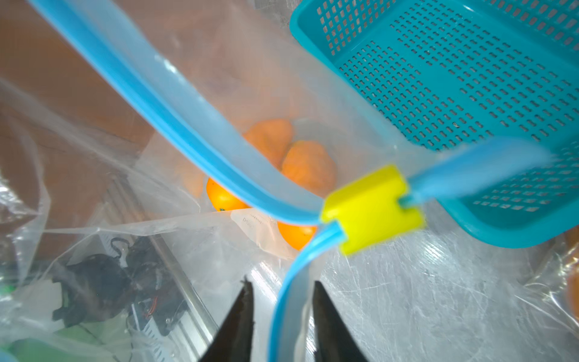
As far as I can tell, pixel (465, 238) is 24.4 centimeters from the camera.
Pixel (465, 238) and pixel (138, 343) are 55.6 centimeters apart.
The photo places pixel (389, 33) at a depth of 33.3 centimeters.
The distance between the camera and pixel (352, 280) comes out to 28.1 centimeters.
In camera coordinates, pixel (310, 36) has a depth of 30.9 centimeters.
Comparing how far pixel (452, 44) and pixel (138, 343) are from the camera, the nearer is pixel (452, 44).
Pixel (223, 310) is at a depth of 34.9 centimeters.
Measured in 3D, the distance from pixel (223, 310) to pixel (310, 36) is 44.1 centimeters.
